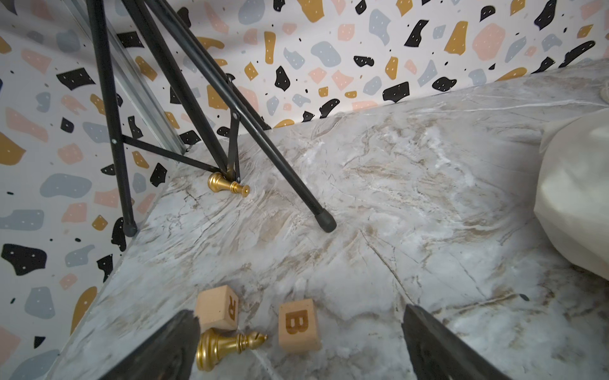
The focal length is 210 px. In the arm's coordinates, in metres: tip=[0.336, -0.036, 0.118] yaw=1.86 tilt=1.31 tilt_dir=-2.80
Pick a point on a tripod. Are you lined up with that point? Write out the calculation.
Tripod: pixel (244, 115)
Going straight down, the gripper lands at: (325, 374)
Offset right in the image ≈ -0.050 m
Offset up in the image ≈ 0.165 m
Image right, in the arm's axes = (cos(yaw), sin(yaw)) = (cos(1.86), sin(1.86)) = (-0.285, 0.958)
Image up, in the arm's axes = (-sin(yaw), cos(yaw)) = (-0.958, -0.285)
Move = offset right × image right + offset up × image up = -0.050 × (-0.285, 0.958) + 0.165 × (-0.958, -0.285) = (-0.144, -0.095) m
Goal = tip + move = (0.336, -0.036) + (-0.144, -0.095) = (0.192, -0.131) m
Length of the move = √((-0.144)² + (-0.095)²) = 0.173 m
Lined up (within 0.02 m)? 0.173 ≥ 0.02, so no
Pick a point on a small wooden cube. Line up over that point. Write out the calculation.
Small wooden cube: pixel (299, 326)
Going straight down, the gripper lands at: (325, 374)
Offset right in the image ≈ -0.016 m
Offset up in the image ≈ 0.024 m
Image right, in the arm's axes = (cos(yaw), sin(yaw)) = (cos(1.86), sin(1.86)) = (-0.285, 0.958)
Image up, in the arm's axes = (-sin(yaw), cos(yaw)) = (-0.958, -0.285)
Move = offset right × image right + offset up × image up = -0.016 × (-0.285, 0.958) + 0.024 × (-0.958, -0.285) = (-0.018, -0.022) m
Goal = tip + move = (0.336, -0.036) + (-0.018, -0.022) = (0.318, -0.058) m
Length of the move = √((-0.018)² + (-0.022)²) = 0.028 m
Lined up to begin with (within 0.02 m)? 0.028 ≥ 0.02, so no
